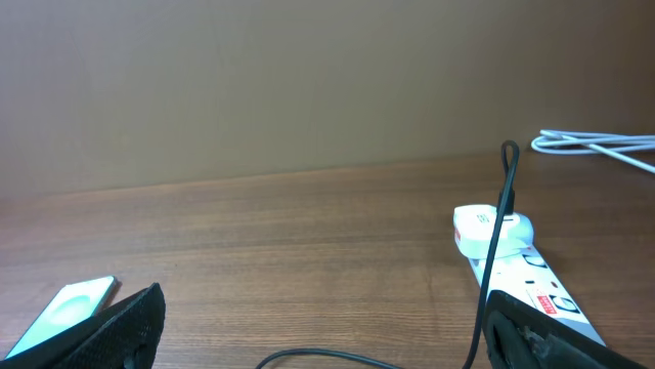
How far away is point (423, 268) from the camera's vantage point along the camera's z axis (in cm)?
36.3

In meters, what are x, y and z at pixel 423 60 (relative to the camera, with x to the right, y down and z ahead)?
(0.163, -0.202, 0.545)

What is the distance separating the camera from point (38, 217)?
24.67 inches

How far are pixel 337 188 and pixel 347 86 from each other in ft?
0.577

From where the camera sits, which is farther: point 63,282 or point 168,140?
point 168,140

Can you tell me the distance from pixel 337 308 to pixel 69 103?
640 mm

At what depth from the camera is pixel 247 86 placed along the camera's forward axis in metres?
0.586

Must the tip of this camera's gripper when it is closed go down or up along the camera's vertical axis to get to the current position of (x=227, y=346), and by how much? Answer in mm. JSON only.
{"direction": "down", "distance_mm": 116}

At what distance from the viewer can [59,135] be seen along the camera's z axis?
65.7cm

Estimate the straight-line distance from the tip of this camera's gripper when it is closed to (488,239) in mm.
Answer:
271

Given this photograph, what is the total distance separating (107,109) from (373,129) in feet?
1.642

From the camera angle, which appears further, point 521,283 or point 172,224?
point 172,224

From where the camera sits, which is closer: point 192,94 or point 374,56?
point 374,56

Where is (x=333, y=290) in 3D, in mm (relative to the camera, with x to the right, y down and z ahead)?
(10, 114, 353)

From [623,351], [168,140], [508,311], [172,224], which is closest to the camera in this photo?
[508,311]

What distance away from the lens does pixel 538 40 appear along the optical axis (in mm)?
517

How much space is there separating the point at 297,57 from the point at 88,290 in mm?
446

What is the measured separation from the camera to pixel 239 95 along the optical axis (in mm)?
594

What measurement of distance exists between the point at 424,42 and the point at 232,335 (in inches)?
19.56

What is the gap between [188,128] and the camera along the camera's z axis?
2.066 ft

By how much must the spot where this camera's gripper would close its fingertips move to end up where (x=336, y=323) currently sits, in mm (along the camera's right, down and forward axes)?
(12, 98, 220)

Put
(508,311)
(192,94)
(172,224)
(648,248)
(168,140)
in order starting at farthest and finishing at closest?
(168,140), (192,94), (172,224), (648,248), (508,311)

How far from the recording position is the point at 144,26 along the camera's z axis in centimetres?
55.1

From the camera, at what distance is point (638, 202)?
1.360ft

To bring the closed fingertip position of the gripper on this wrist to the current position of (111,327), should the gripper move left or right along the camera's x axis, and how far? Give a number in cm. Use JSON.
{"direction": "left", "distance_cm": 4.6}

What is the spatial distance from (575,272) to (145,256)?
51.5 cm

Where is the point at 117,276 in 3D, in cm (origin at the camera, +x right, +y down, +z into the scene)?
(-26.8, 12.0, 42.7)
